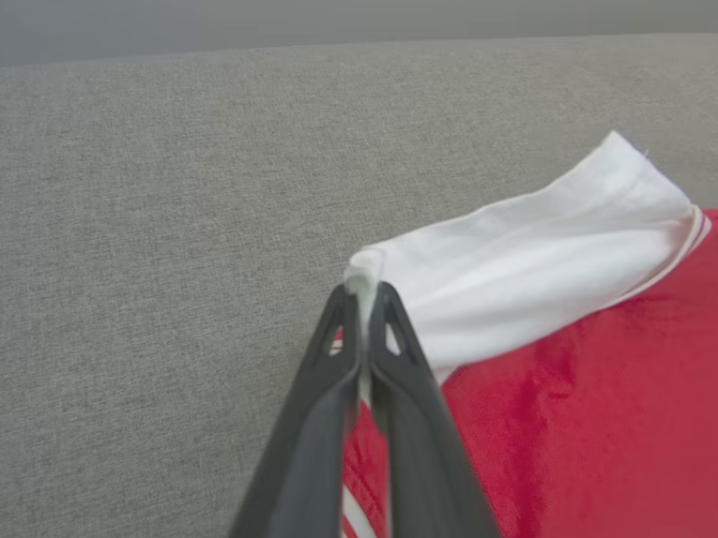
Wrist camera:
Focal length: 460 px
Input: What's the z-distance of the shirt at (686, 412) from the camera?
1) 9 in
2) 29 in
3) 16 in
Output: 1
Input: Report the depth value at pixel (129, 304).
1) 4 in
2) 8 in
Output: 2
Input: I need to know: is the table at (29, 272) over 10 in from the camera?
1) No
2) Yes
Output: 1
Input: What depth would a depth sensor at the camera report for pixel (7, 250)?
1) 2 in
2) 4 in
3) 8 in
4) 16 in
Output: 3
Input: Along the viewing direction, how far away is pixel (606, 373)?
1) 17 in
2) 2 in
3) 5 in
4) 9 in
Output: 4
